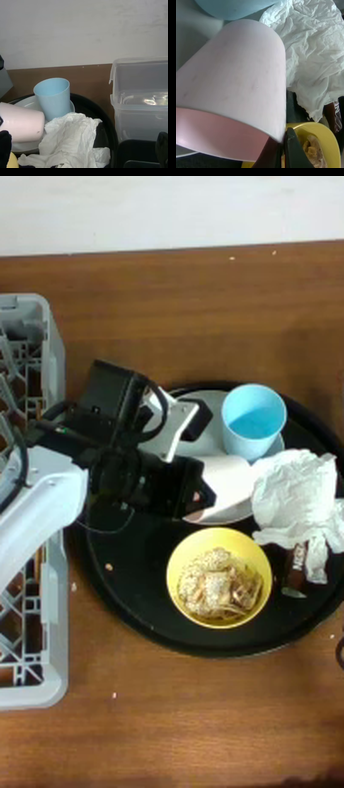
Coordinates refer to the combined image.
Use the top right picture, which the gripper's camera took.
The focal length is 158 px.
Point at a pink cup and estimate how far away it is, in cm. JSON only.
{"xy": [225, 85], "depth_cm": 7.6}
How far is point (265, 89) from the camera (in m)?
0.09
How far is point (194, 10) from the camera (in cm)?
13.6
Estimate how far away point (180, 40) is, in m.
0.13
